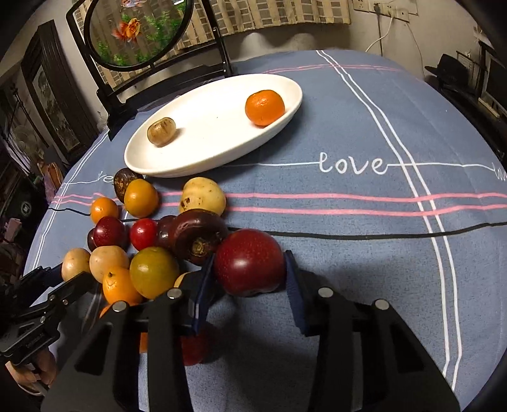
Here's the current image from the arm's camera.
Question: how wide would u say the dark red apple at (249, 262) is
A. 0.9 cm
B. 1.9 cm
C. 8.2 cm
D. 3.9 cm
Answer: D

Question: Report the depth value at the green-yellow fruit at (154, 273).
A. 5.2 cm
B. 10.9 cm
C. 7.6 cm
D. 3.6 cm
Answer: B

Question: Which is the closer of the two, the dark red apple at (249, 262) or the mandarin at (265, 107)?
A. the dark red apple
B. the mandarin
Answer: A

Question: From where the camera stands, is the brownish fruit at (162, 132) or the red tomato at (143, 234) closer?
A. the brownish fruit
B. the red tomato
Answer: B

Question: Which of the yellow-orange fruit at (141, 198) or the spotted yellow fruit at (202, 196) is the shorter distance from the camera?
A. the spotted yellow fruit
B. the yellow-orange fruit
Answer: A

